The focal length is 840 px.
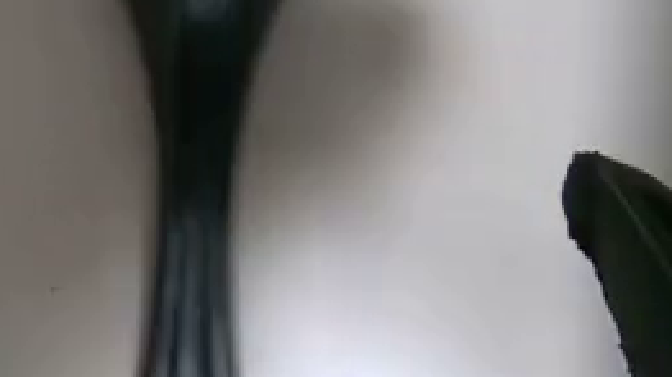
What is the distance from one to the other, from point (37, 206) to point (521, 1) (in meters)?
0.120

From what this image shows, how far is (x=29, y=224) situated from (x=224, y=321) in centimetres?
4.8

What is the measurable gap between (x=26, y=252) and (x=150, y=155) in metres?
0.035

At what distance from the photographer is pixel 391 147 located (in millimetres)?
195

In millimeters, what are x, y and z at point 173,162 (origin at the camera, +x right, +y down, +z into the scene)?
(-35, -5, 173)

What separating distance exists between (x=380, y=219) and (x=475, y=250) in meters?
0.024

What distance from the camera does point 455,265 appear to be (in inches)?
7.93

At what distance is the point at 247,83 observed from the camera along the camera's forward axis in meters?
0.178

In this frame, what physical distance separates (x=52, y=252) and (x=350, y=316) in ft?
0.228

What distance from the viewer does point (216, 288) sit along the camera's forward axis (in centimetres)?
17.8

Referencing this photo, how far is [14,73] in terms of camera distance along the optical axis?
172mm

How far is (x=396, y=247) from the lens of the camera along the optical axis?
197mm

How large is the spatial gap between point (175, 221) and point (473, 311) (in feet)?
0.245

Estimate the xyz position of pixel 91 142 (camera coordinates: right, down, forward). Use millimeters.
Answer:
(-54, -10, 177)

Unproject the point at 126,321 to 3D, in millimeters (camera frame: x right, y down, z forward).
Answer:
(-47, 30, 182)

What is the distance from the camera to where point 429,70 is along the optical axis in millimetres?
196

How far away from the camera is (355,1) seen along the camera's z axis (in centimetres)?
18.9

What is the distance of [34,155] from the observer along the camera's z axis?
0.174 meters
